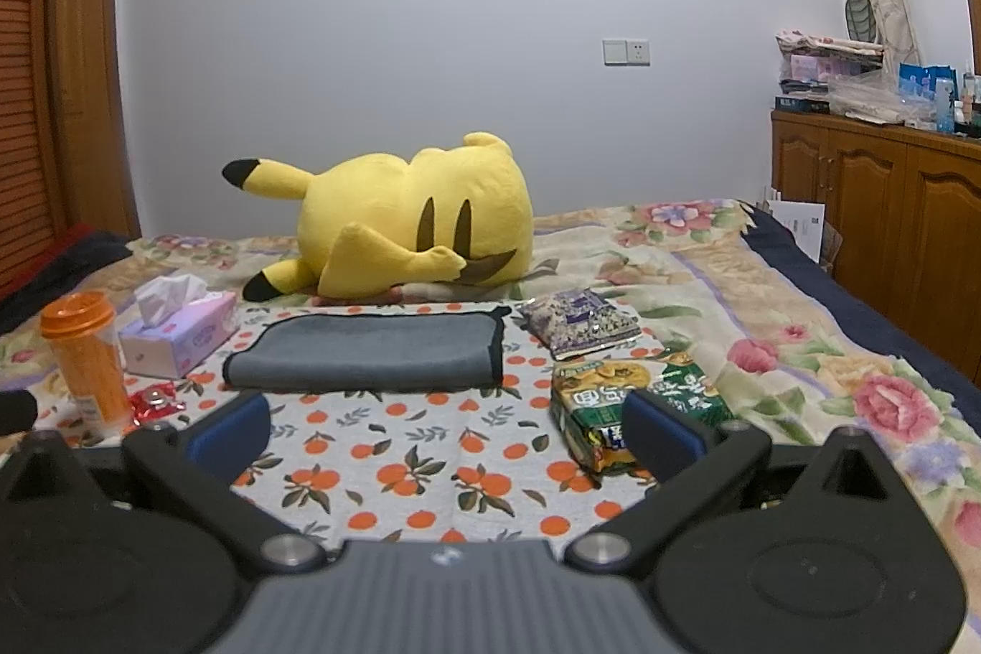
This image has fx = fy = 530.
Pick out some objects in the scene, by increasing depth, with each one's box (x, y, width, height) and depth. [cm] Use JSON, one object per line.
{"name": "orange plastic bottle", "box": [40, 292, 93, 149], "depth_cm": 41.2}
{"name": "green snack bag", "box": [552, 352, 181, 126], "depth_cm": 42.5}
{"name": "purple tissue box", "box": [119, 292, 118, 87], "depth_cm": 59.5}
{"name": "folded gray towel", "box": [223, 307, 288, 86], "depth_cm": 59.7}
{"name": "yellow plush toy", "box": [222, 133, 310, 168], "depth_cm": 82.8}
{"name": "wooden door", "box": [825, 131, 82, 183], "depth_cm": 120.2}
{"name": "wooden door", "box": [773, 121, 57, 81], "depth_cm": 158.2}

